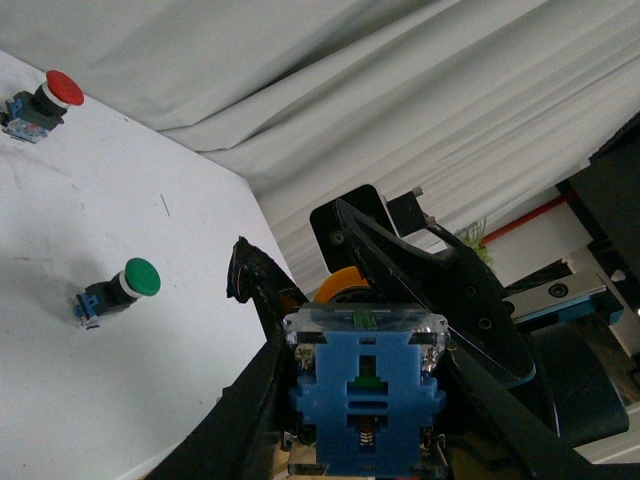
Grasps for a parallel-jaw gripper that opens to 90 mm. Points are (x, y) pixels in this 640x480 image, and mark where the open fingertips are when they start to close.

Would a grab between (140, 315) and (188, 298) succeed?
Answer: No

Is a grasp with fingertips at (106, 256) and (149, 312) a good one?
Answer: Yes

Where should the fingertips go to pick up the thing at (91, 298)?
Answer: [[101, 263], [139, 316]]

